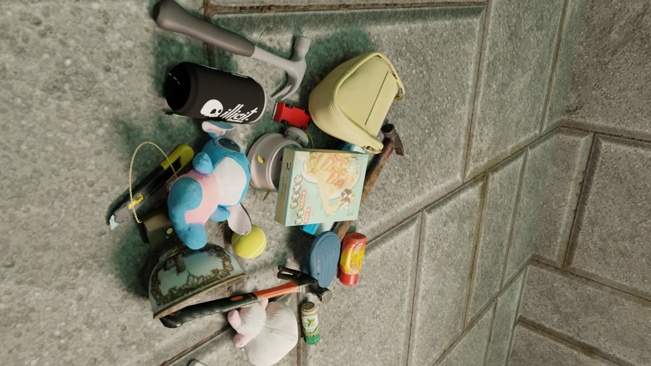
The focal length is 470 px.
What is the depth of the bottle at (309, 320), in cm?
113.9
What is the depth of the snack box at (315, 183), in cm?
91.6
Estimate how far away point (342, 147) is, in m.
1.027
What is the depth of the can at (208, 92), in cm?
73.7
